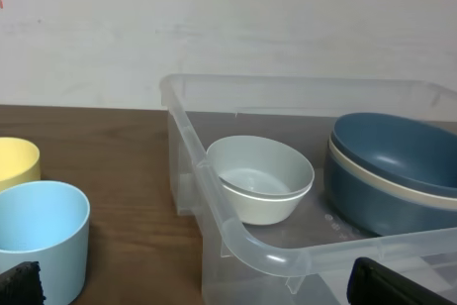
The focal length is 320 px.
Question: Would the dark blue bowl at pixel (401, 148) remain out ahead of the end effector after it moves 400 mm forward?
Answer: No.

Question: Estimate the distance between the camera and the container at pixel (278, 265).
Answer: 150 mm.

Question: Compared with the jaws, is the container at pixel (278, 265) on the left or the right?
Answer: Right.

Question: Could you tell me how far to the left or right the dark blue bowl at pixel (401, 148) is from the fingers?
Answer: 280 mm to the right.

